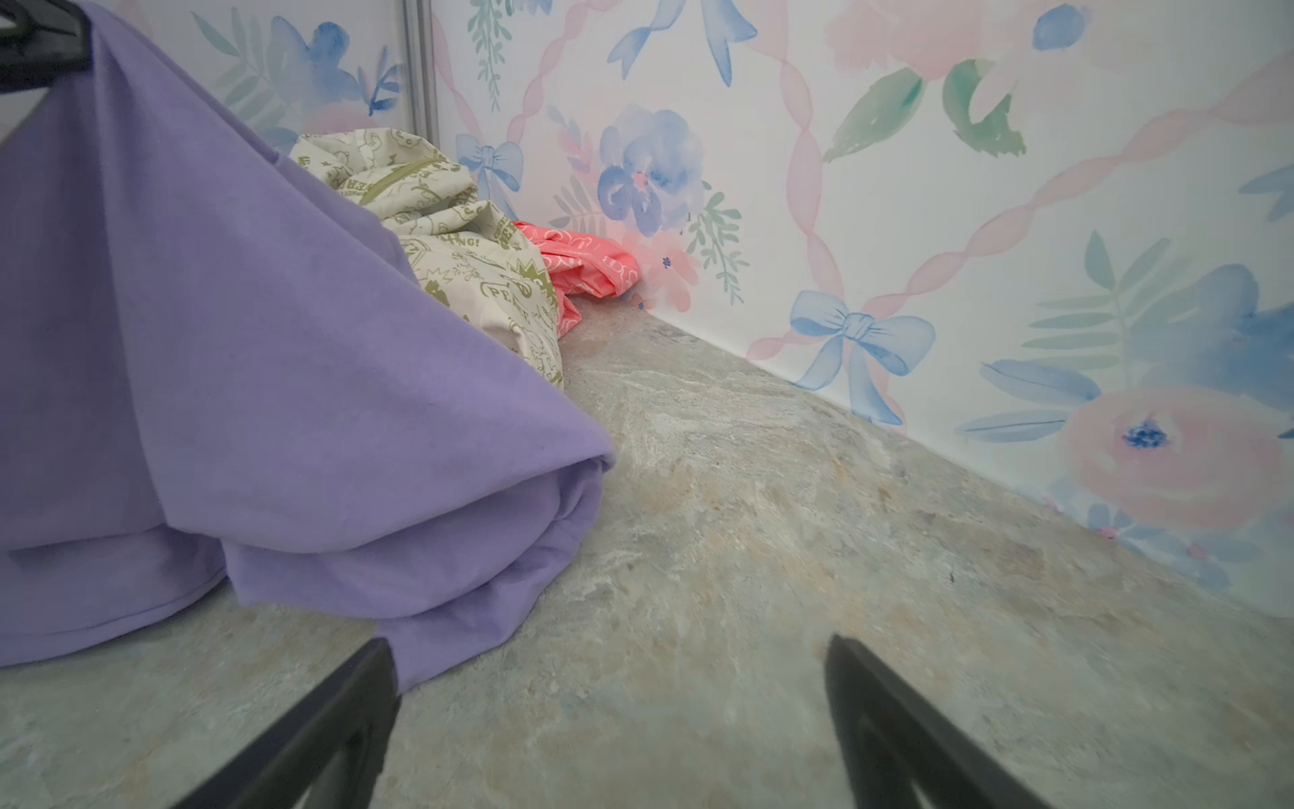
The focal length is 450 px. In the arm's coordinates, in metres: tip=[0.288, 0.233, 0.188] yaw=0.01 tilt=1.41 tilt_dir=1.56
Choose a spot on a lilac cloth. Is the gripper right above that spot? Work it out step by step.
Lilac cloth: at (258, 416)
Where the gripper would land: below the picture
Gap right in the picture ≈ -0.140 m
Gap up in the picture ≈ 0.104 m
Picture right, in the arm's axes = (cos(yaw), sin(yaw)) = (cos(0.01), sin(0.01)) = (1.000, 0.010)
Picture up, in the arm's axes = (-sin(yaw), cos(yaw)) = (-0.010, 1.000)
Move = gap right × picture right + gap up × picture up = -0.140 × (1.000, 0.010) + 0.104 × (-0.010, 1.000) = (-0.141, 0.103) m
Goal = tip + move = (0.288, 0.233) + (-0.141, 0.103) = (0.147, 0.336) m
Length of the move = √((-0.141)² + 0.103²) = 0.175 m
Lined up (within 0.02 m)? 0.175 ≥ 0.02, so no
